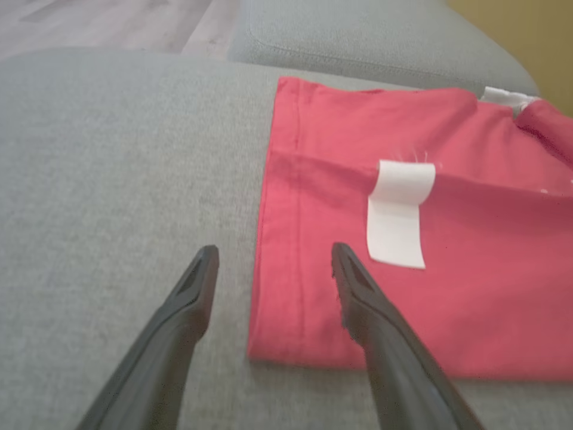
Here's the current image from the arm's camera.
Input: I'm trying to figure out if the point at (x=78, y=15) or the point at (x=128, y=294) is closer to the camera. Which? Format: JSON
Output: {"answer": "point at (x=128, y=294)"}
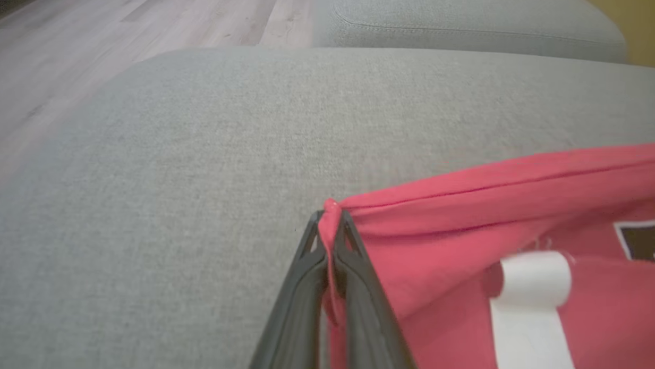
Input: I'm trying to figure out if the point at (x=140, y=203) or the point at (x=471, y=19) is closer to the camera. Which? Format: JSON
Output: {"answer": "point at (x=140, y=203)"}
